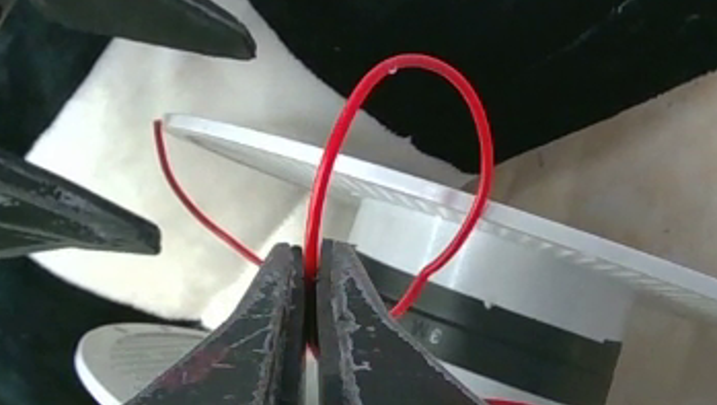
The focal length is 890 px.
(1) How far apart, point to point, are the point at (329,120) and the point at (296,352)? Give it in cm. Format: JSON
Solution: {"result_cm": 21.0}
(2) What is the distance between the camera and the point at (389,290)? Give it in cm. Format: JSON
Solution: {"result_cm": 22.3}
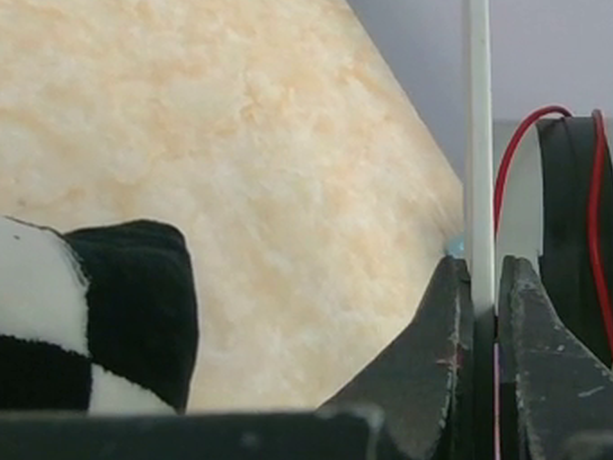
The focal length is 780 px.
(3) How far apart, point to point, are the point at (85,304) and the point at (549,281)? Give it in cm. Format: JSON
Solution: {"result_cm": 15.2}
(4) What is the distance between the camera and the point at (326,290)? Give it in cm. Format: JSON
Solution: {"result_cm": 58.2}
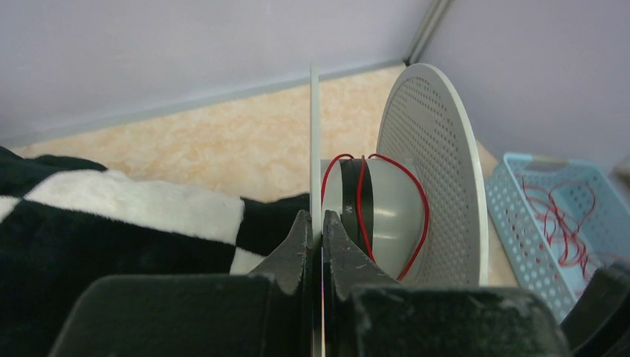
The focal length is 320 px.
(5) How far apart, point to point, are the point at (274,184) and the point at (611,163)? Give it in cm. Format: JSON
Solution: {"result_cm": 58.9}
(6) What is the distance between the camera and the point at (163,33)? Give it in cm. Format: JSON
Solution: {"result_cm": 46.2}
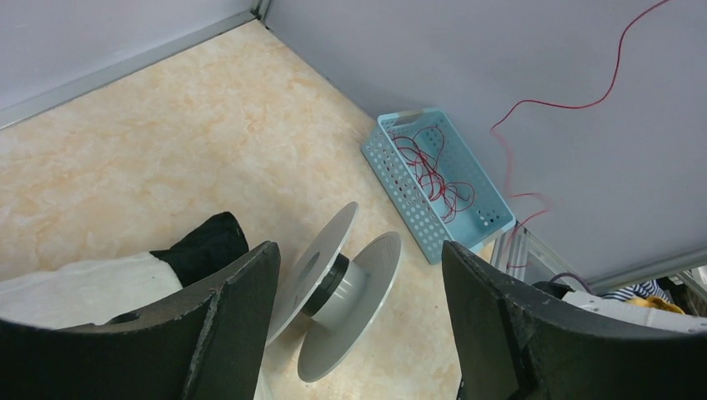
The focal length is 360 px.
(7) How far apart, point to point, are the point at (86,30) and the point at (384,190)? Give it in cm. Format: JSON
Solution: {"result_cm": 51.4}
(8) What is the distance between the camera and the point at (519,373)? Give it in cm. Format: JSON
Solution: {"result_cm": 7.5}
